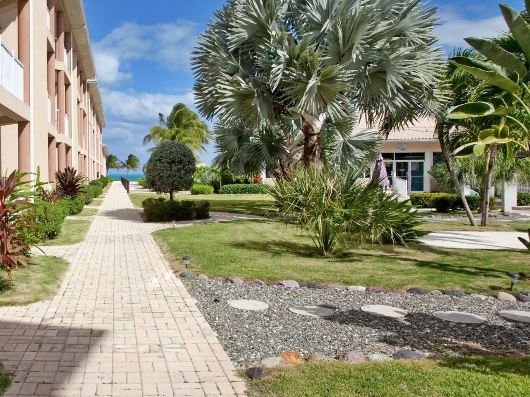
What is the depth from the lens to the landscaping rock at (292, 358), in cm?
415.6
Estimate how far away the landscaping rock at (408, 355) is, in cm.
417.6
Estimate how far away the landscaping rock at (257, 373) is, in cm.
377.3
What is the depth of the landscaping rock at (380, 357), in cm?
414.8
